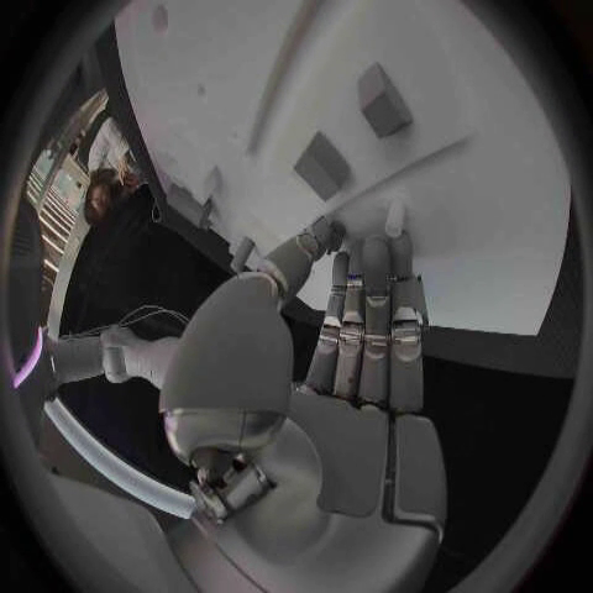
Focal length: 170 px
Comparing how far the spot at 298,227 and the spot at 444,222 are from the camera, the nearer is the spot at 444,222.
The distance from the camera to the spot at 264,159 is 10.3 centimeters.
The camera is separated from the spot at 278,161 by 9.2 centimeters.
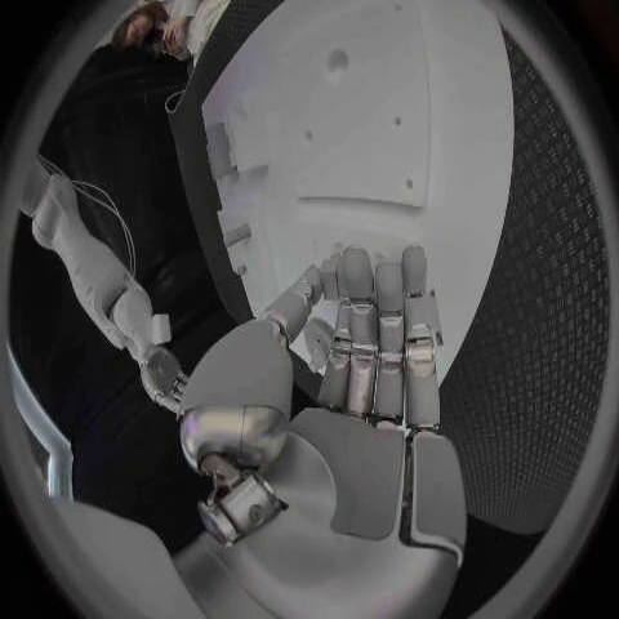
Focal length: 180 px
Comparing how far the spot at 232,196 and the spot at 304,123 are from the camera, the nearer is the spot at 304,123.
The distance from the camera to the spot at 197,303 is 112.5 centimeters.
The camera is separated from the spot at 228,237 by 20.4 centimeters.
